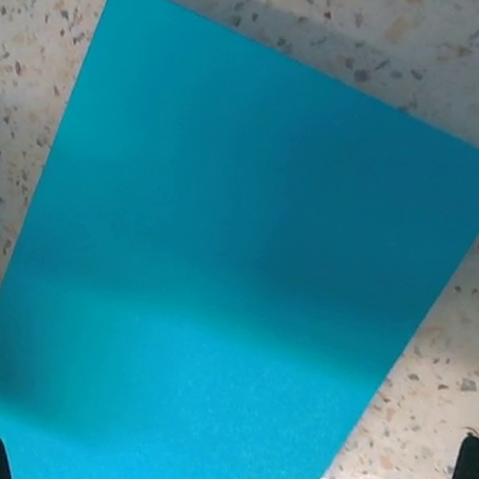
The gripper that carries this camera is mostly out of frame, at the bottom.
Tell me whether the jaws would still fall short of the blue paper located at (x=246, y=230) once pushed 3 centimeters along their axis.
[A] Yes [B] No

[A]

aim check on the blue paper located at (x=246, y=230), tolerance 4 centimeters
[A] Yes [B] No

[A]

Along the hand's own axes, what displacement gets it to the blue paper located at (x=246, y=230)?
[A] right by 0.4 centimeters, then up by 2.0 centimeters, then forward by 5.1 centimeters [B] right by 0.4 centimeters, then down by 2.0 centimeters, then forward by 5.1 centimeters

[A]

